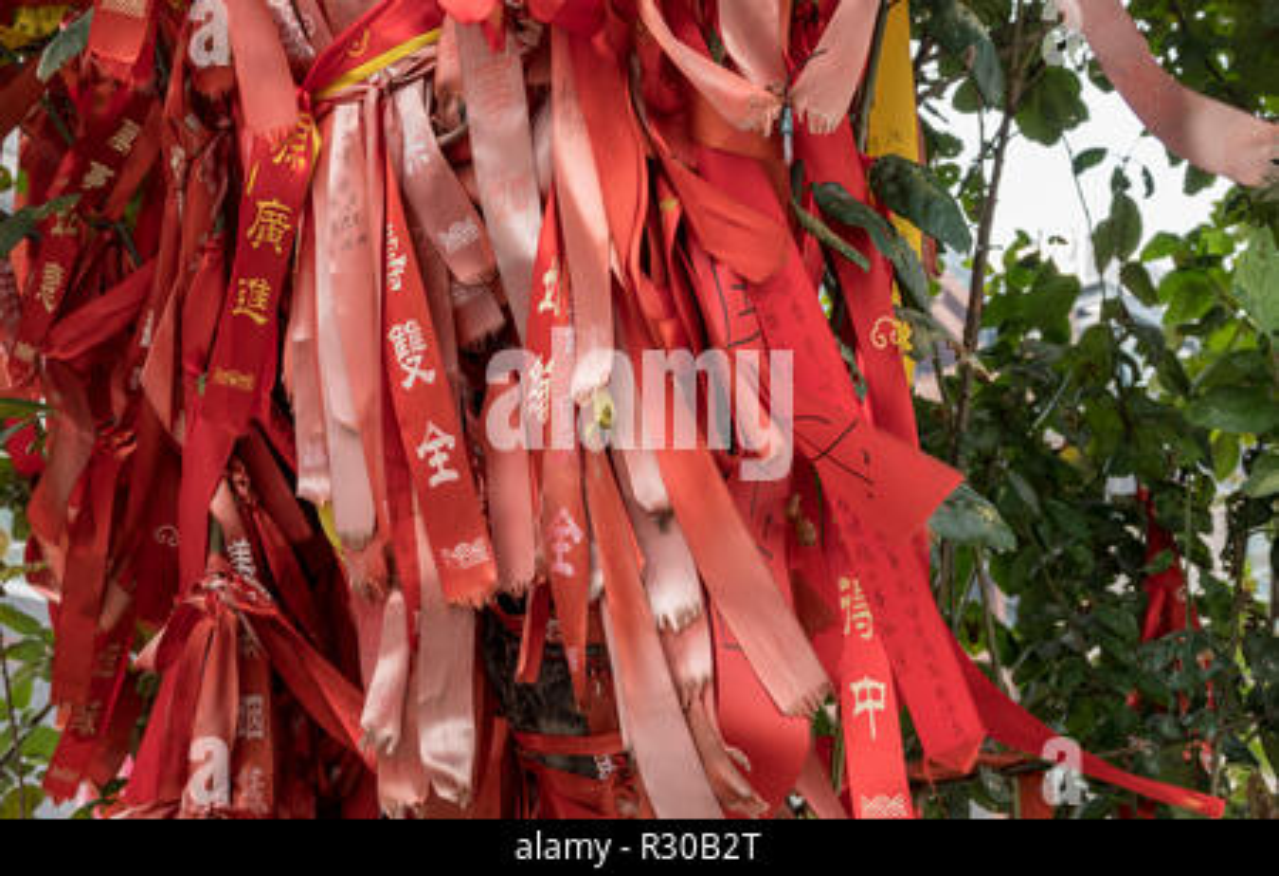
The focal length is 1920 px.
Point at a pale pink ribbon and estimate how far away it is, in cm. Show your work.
Location: (342, 319)
Edge pixels: (336, 109), (353, 547)
Size in pixels = sqrt((353 - 336)**2 + (547 - 109)**2) = 438 px
Real size ~ 31.0 cm
Distance = focal length * real size / size in pixels = 1920 * 31.0 / 438 = 135.9 cm
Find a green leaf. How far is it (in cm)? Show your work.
Location: (879, 240)
Edge pixels: (822, 183), (930, 308)
Size in pixels = sqrt((930 - 822)**2 + (308 - 183)**2) = 165 px
Real size ~ 11.4 cm
Distance = focal length * real size / size in pixels = 1920 * 11.4 / 165 = 132.7 cm
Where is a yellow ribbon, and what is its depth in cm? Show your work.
Location: (379, 63)
Edge pixels: (316, 98), (439, 32)
Size in pixels = sqrt((439 - 316)**2 + (98 - 32)**2) = 140 px
Real size ~ 10.1 cm
Distance = focal length * real size / size in pixels = 1920 * 10.1 / 140 = 138.5 cm
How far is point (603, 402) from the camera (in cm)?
124.8
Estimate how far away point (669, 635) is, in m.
1.266
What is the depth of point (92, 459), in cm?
156.8
